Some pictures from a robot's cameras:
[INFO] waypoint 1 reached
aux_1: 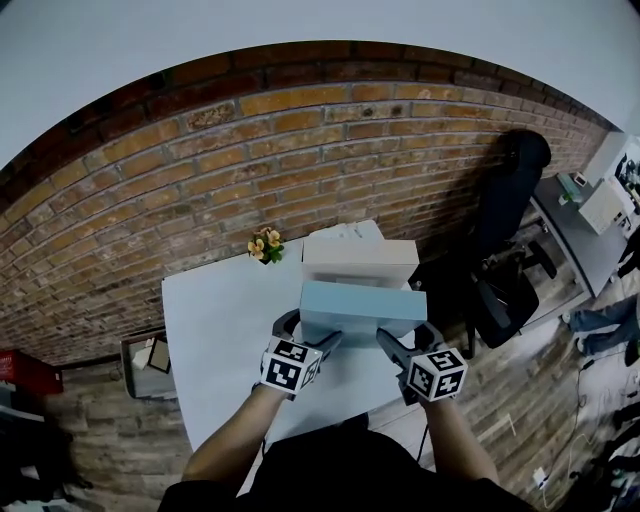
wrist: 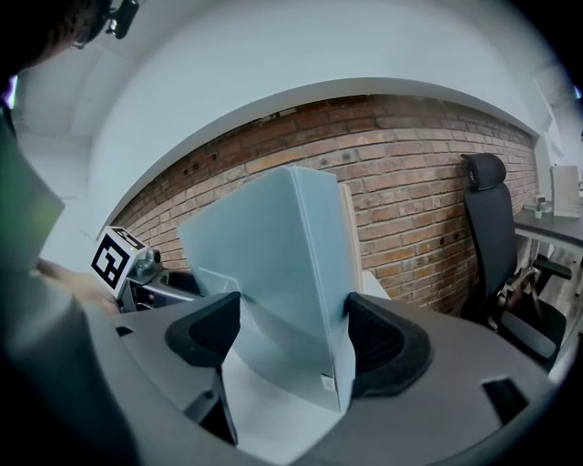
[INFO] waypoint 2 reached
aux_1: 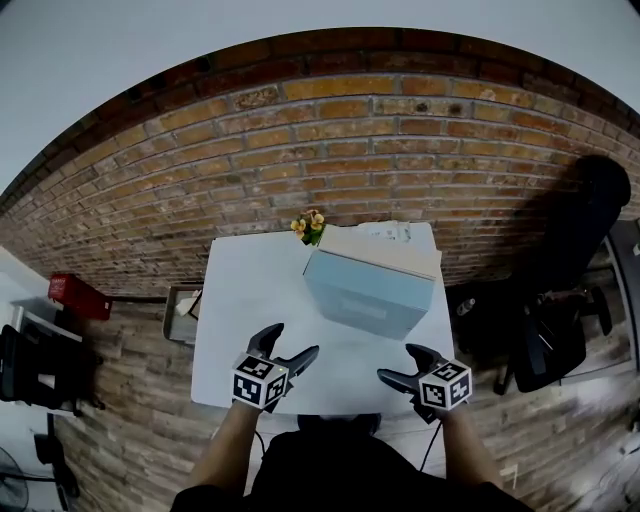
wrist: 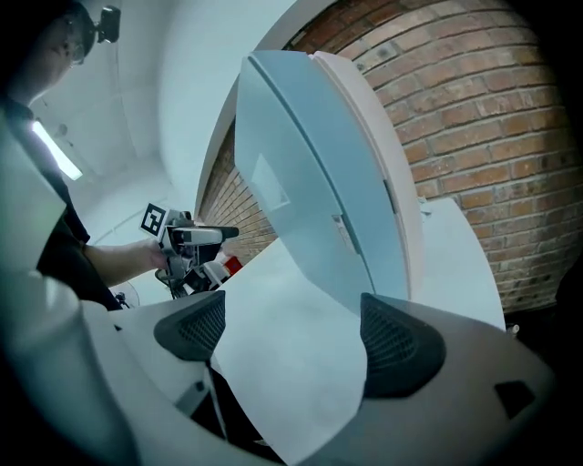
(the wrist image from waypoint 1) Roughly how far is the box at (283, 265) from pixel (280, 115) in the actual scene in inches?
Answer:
24.2
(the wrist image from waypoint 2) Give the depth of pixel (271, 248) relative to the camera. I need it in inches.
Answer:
27.6
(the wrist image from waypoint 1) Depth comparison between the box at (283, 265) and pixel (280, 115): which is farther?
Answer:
pixel (280, 115)
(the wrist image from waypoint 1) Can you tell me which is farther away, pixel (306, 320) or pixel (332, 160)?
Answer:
pixel (332, 160)
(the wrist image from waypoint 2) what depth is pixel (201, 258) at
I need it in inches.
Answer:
10.5
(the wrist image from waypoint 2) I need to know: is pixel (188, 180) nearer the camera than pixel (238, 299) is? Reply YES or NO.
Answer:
NO
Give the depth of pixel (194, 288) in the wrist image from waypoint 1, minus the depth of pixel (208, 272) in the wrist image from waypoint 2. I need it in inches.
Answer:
-69.7
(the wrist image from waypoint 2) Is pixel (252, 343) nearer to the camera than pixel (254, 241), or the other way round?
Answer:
pixel (252, 343)
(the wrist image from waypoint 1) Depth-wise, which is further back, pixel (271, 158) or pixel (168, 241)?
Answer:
pixel (168, 241)
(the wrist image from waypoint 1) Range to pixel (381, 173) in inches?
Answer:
17.4
